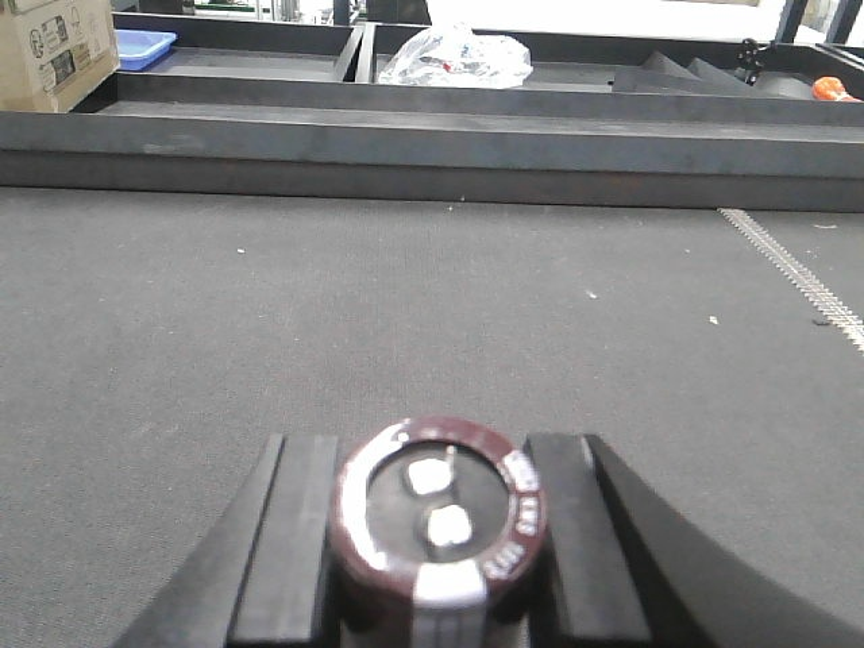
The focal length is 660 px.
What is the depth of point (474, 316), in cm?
54.7
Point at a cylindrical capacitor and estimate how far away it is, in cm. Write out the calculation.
Position in the image: (439, 519)
Edge pixels: (330, 532), (544, 532)
Apparent span = 544 - 330 = 214 px
Actual span ≈ 2.8 cm
Depth = focal length · actual span / apparent span = 660 · 2.8 / 214 = 8.6 cm
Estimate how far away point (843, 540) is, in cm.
38.1
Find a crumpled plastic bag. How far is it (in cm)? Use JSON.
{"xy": [452, 57], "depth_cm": 133.5}
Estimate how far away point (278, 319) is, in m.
0.526
